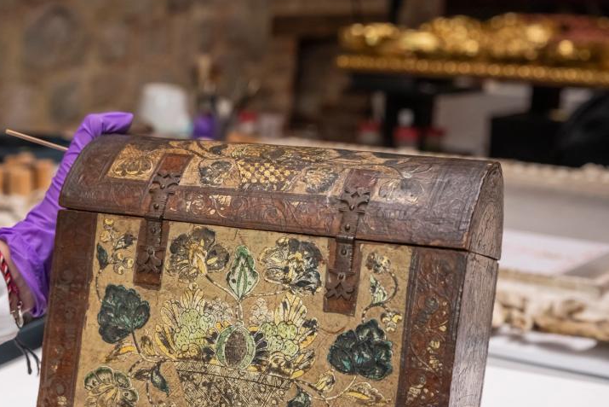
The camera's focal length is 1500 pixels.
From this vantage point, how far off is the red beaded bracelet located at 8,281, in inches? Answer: 42.6 in
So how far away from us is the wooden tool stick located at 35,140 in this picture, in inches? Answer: 42.4 in
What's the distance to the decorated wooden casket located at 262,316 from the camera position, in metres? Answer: 0.964 m
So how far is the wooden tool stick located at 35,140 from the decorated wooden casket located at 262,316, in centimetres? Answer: 23.2 cm
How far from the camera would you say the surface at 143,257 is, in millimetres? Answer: 996 mm
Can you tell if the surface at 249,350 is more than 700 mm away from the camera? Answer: yes
